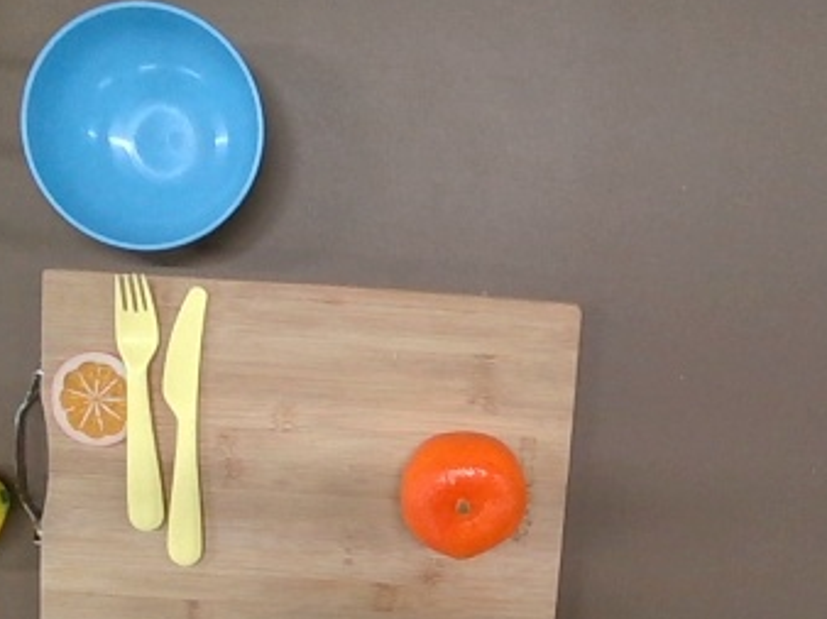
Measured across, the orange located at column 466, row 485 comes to 71 mm.
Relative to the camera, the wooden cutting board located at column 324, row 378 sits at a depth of 583 mm.
